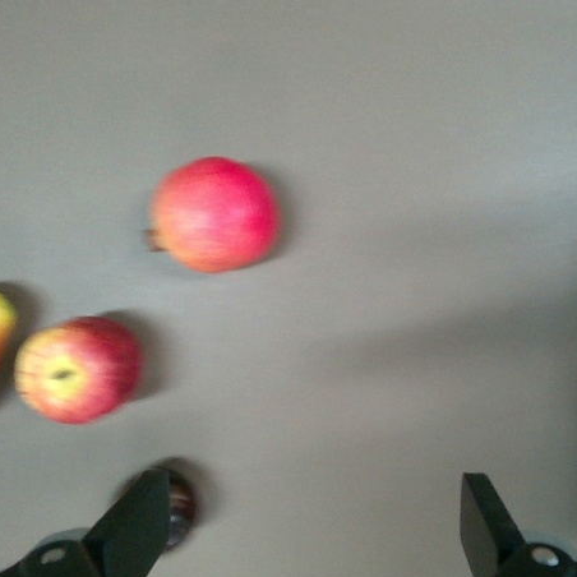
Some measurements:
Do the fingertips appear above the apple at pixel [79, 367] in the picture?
no
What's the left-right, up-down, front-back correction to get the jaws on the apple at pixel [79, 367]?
0.16 m left, then 0.01 m up, then 0.15 m forward
